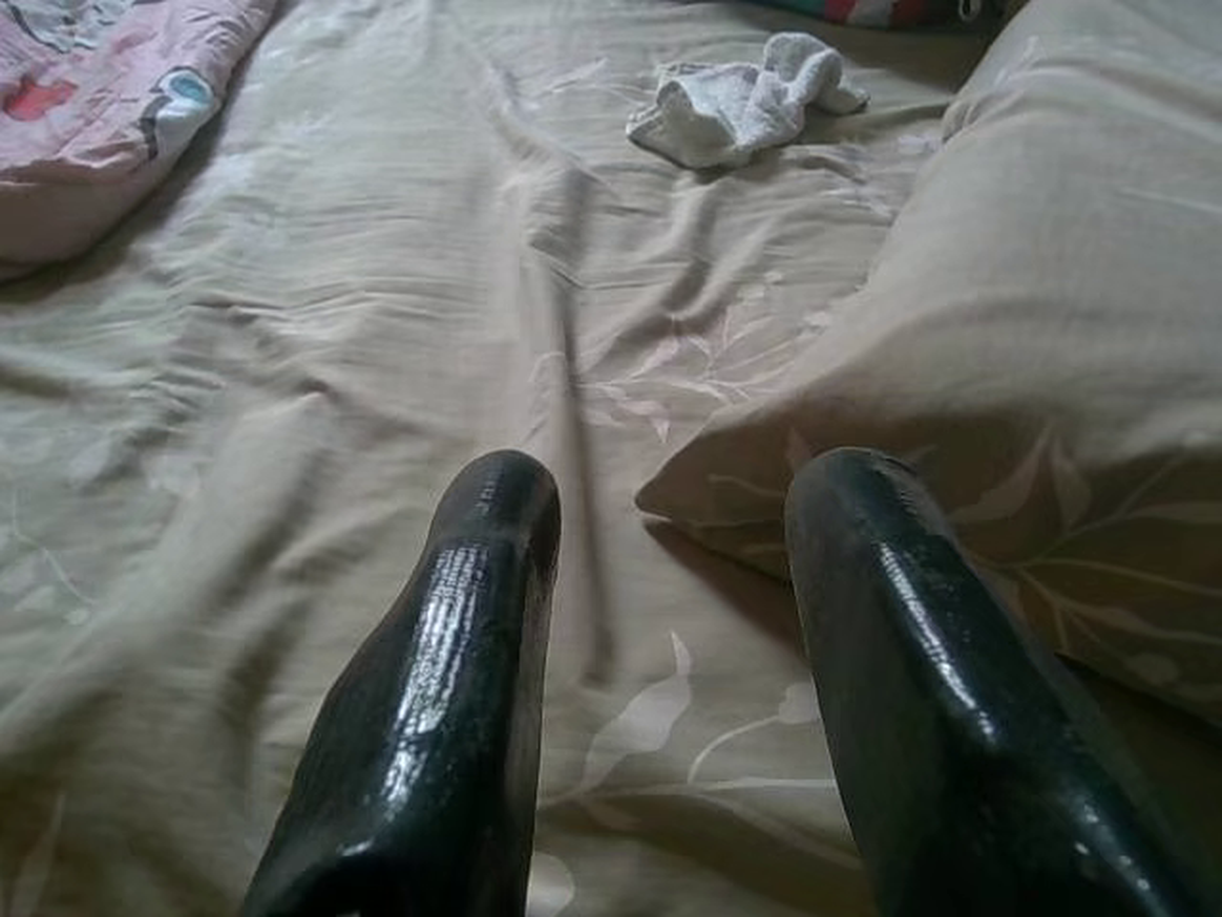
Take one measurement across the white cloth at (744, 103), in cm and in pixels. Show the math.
Physical size: about 17.1 cm
Edges: (631, 137), (843, 75)
Apparent size = sqrt((843 - 631)^2 + (137 - 75)^2) = 221 px
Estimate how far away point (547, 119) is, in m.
0.60
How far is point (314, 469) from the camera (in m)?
0.35
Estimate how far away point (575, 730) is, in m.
0.26
